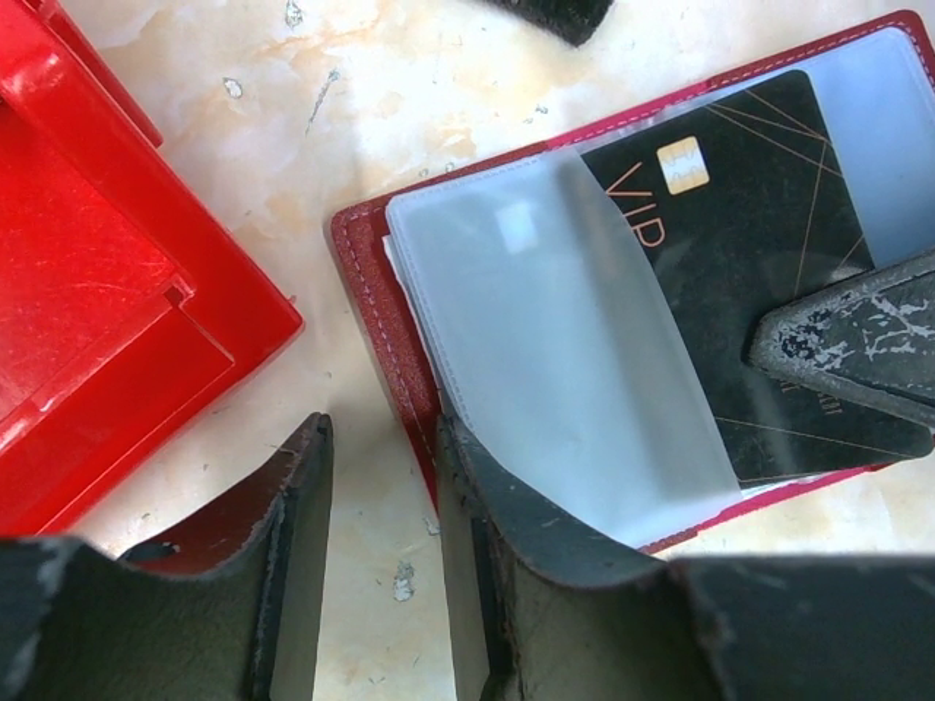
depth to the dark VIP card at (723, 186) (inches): 6
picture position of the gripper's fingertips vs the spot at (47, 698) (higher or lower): higher
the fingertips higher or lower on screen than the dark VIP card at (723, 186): lower
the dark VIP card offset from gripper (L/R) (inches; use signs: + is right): 3
